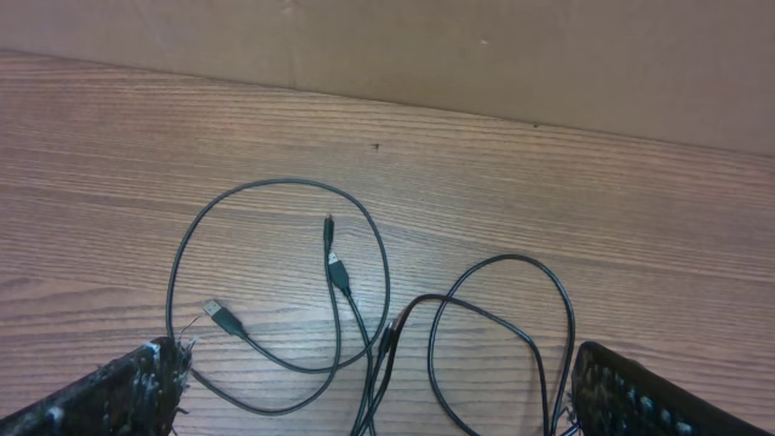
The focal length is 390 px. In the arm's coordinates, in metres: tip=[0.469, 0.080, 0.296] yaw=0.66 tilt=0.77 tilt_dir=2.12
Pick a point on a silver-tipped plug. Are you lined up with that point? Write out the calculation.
Silver-tipped plug: at (218, 316)
Where the gripper would land if lowered straight down: (352, 355)
Error right in the picture ~ -0.130 m
Error up in the picture ~ 0.034 m
Picture right, in the arm's axes = (cos(yaw), sin(yaw)) = (cos(0.66), sin(0.66)) = (0.790, 0.613)
Picture up, in the arm's axes = (-sin(yaw), cos(yaw)) = (-0.613, 0.790)
Move = error right * picture right + error up * picture up = -0.130 * (0.790, 0.613) + 0.034 * (-0.613, 0.790) = (-0.124, -0.053) m
New position = tip + move = (0.469, 0.080) + (-0.124, -0.053) = (0.345, 0.027) m
Distance to move = sqrt((-0.124)**2 + (-0.053)**2) = 0.135 m
Lined up (within 0.02 m)? 0.135 >= 0.02, so no
